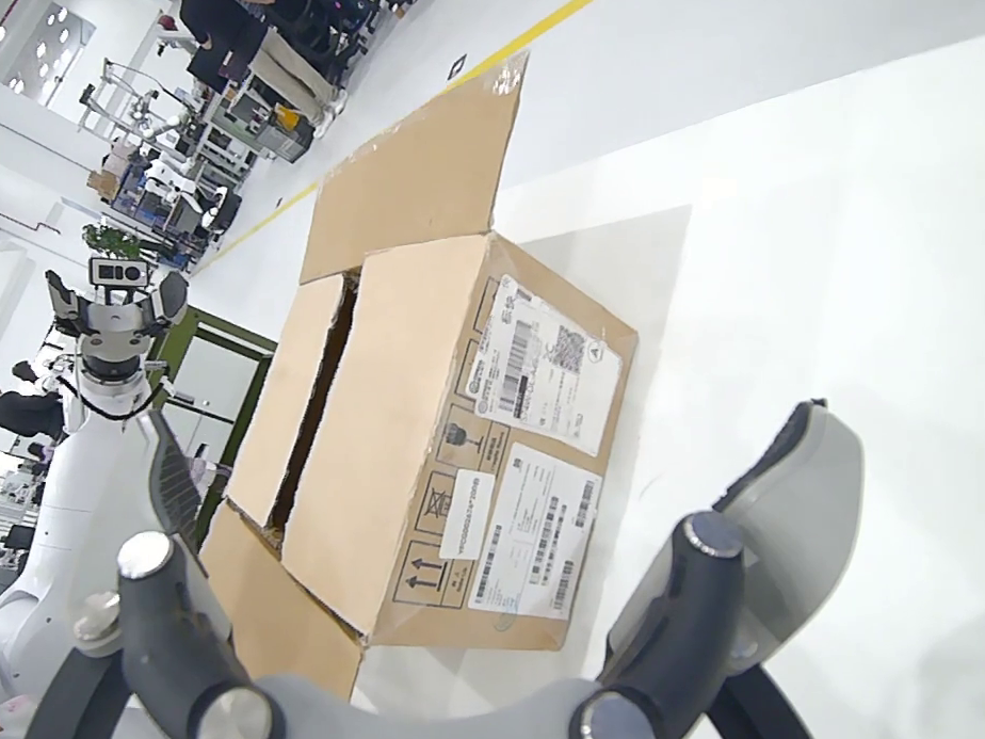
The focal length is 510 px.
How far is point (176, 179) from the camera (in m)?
5.220
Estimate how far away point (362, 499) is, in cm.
29.7
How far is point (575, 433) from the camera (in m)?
0.340
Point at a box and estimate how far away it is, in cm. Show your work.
Location: (423, 461)
Edges: (372, 643), (517, 60)
Size in pixels = sqrt((517 - 372)^2 + (643 - 60)^2) = 601 px
Actual size ≈ 34.1 cm
Depth = focal length * actual size / size in pixels = 510 * 34.1 / 601 = 28.9 cm
